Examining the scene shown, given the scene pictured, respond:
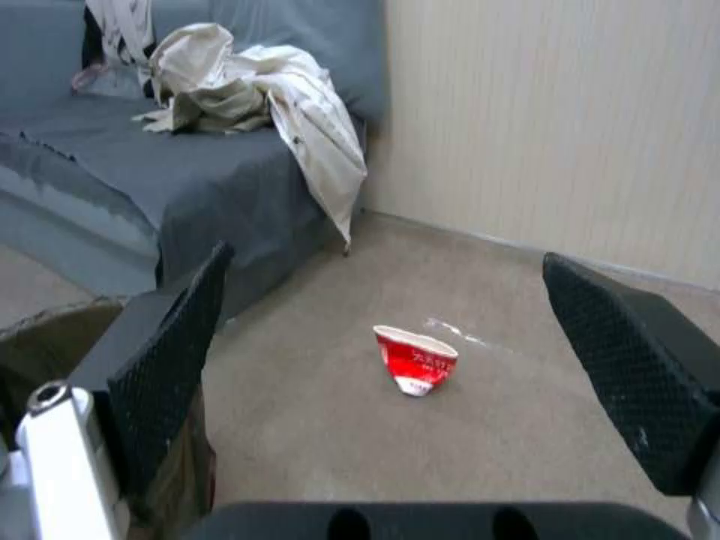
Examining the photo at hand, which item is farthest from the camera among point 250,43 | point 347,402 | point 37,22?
point 37,22

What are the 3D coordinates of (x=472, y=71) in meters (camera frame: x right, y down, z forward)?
(0.321, -0.432, 1.049)

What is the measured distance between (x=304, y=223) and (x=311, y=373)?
331mm

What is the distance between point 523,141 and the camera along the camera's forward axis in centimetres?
103.7

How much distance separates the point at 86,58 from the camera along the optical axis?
5.088ft

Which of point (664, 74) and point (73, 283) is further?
point (73, 283)

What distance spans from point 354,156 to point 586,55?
616 millimetres

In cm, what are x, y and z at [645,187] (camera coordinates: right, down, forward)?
(72.8, -16.2, 93.0)

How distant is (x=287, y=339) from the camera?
0.827 meters

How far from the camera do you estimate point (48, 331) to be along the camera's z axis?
1.387 feet

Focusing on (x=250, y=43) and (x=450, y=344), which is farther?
(x=250, y=43)

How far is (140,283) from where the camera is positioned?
0.781 meters

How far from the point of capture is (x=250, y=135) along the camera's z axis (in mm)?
939

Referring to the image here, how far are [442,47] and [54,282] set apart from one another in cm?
122.1

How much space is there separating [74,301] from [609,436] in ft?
4.031

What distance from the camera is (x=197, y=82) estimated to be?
3.809ft

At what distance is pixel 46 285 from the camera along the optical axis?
3.338ft

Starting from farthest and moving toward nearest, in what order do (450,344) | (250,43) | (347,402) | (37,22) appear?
(37,22) → (250,43) → (450,344) → (347,402)

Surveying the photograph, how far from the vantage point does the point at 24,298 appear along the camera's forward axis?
967 mm

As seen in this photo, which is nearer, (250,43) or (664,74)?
(664,74)

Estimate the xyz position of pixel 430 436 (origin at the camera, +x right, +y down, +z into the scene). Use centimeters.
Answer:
(11.8, 20.9, 62.0)

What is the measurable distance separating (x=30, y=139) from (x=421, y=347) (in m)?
0.990

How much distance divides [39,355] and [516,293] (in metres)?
0.935
